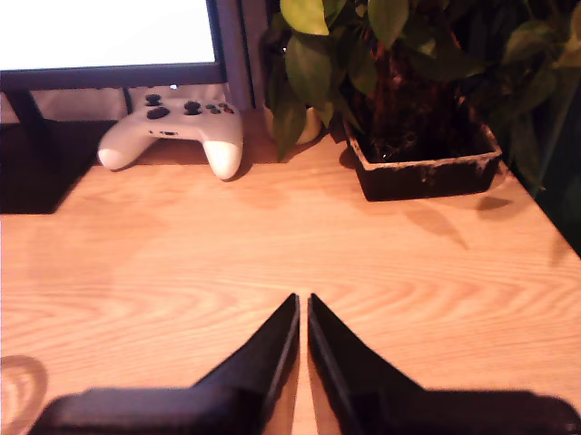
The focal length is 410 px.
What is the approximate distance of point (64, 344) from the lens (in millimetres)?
287

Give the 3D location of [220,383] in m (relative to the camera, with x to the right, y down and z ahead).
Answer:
(-0.014, 0.032, 0.079)

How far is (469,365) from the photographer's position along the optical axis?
0.256m

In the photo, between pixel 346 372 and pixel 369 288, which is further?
pixel 369 288

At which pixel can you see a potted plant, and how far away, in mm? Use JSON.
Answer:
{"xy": [423, 168], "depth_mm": 357}

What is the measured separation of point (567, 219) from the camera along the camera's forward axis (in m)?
0.571

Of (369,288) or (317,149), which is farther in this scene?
(317,149)

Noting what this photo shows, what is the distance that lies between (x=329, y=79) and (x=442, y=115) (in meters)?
0.158

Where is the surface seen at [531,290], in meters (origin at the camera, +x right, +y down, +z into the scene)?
(0.168, 0.052, 0.297)

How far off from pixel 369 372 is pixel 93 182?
1.416 ft

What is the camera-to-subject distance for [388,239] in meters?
0.346

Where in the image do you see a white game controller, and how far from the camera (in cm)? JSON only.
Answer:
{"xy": [172, 131], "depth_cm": 43.7}

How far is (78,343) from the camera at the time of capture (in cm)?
28.7

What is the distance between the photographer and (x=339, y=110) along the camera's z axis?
0.376 meters

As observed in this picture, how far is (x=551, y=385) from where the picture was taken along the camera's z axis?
0.796 ft

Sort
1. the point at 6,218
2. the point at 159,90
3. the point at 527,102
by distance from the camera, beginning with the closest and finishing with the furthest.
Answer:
the point at 527,102 → the point at 6,218 → the point at 159,90

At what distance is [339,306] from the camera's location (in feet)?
0.972

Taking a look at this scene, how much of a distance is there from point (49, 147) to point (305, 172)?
312mm

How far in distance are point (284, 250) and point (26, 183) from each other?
29.8cm
